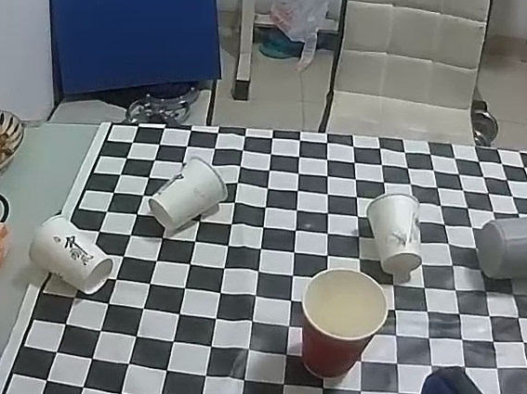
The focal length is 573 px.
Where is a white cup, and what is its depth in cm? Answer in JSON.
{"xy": [397, 231], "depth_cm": 70.6}
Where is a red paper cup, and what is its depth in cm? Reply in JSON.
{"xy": [341, 324], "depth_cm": 57.6}
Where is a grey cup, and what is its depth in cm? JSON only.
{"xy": [523, 247], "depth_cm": 66.2}
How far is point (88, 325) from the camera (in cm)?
68.7
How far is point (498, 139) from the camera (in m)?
2.099
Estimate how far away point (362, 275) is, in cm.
58.8
